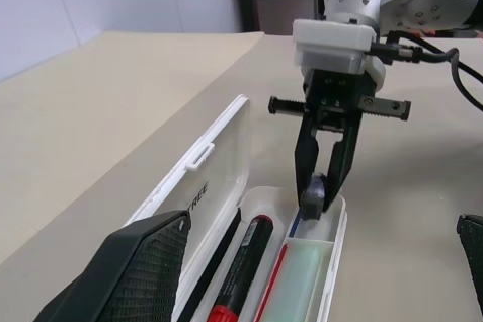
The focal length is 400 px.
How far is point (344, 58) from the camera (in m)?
0.247
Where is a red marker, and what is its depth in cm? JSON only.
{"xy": [223, 318], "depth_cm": 23.3}
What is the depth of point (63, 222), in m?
0.354
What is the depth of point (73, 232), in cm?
34.1
